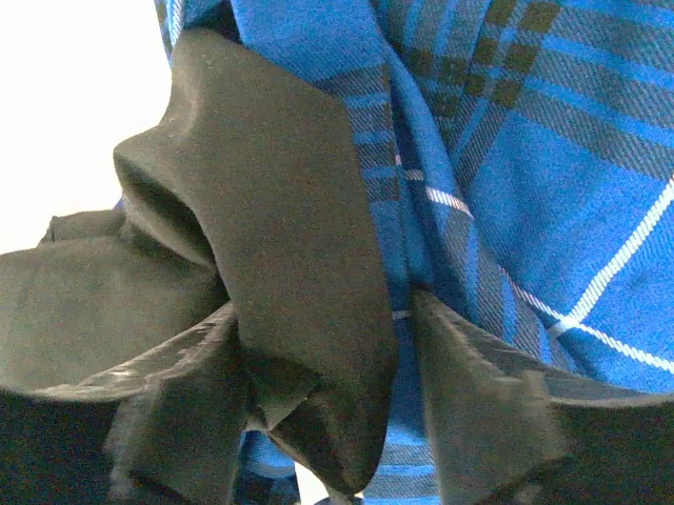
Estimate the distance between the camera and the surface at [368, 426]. About 11.3 centimetres
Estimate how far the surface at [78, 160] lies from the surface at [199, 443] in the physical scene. About 19.0 centimetres
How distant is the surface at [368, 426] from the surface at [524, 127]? About 10.1 centimetres
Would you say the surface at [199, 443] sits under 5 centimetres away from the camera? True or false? False
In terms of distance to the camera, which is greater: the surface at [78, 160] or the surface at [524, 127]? The surface at [78, 160]
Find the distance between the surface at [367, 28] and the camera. About 10.8 centimetres
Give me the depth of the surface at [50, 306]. About 15.1 centimetres
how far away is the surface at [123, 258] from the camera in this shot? About 14.2 centimetres
